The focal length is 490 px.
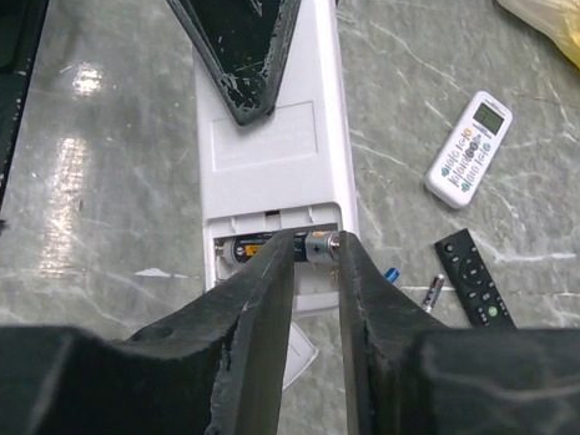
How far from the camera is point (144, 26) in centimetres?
44.8

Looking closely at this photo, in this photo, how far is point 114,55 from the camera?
0.435 m

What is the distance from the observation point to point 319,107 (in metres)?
0.161

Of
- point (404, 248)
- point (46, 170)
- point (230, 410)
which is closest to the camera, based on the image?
point (230, 410)

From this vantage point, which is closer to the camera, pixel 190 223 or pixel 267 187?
pixel 267 187

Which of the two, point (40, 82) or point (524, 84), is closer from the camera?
point (40, 82)

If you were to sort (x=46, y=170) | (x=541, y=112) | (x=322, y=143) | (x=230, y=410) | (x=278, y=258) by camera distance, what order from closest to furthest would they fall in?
(x=230, y=410) → (x=278, y=258) → (x=322, y=143) → (x=46, y=170) → (x=541, y=112)

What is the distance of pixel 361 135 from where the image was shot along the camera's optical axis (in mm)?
474

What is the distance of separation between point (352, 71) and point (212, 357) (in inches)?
18.11

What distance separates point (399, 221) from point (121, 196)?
0.247m

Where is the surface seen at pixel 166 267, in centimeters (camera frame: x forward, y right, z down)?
(40.5, -9.8, 3.9)

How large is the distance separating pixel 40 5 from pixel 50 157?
140 mm

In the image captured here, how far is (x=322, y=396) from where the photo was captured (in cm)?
40.9

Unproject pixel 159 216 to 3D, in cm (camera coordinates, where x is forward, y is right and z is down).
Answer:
(41.3, -10.7, -0.2)

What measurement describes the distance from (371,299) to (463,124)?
0.433 metres

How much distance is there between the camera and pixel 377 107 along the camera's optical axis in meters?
0.485

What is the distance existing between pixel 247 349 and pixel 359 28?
0.480 m

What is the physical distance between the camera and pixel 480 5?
552mm

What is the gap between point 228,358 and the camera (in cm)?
7.4

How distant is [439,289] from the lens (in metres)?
0.448

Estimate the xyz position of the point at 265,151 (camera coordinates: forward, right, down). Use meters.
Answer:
(0.165, -0.008, -0.022)

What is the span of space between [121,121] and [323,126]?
1.016 ft

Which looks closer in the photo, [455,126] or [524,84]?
[455,126]
